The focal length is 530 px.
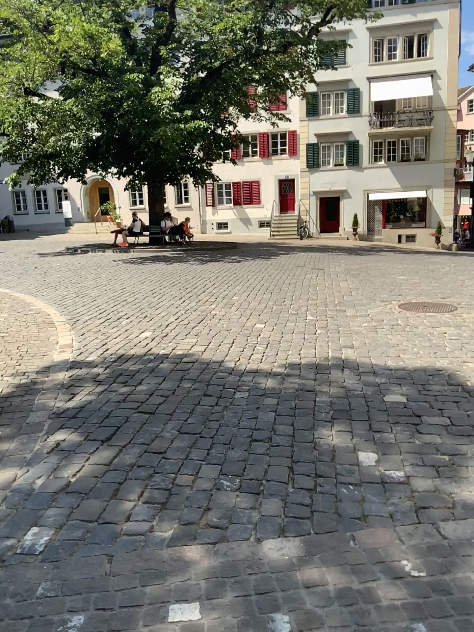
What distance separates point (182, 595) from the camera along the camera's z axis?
6.66ft

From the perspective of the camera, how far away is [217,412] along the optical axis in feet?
12.7

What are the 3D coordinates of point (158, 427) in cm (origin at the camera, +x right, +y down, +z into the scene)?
(-55, 78, 363)

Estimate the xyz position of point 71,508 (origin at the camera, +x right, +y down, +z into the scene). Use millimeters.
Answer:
(-852, 996, 2693)

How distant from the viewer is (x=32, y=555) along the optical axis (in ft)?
7.64

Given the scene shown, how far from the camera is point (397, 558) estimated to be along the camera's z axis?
223cm

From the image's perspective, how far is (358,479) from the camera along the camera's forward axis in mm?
2914

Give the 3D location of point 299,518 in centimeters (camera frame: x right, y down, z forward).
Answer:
(30, 99, 256)

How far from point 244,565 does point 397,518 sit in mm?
813

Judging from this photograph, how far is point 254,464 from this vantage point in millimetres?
3104

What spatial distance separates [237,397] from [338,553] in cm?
197

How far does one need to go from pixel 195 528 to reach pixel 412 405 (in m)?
2.10

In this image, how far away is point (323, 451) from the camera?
128 inches

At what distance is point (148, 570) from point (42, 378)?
2.99m

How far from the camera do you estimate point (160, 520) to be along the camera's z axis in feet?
8.39

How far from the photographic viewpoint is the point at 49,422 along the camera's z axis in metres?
3.81

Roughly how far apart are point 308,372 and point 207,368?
0.94 m
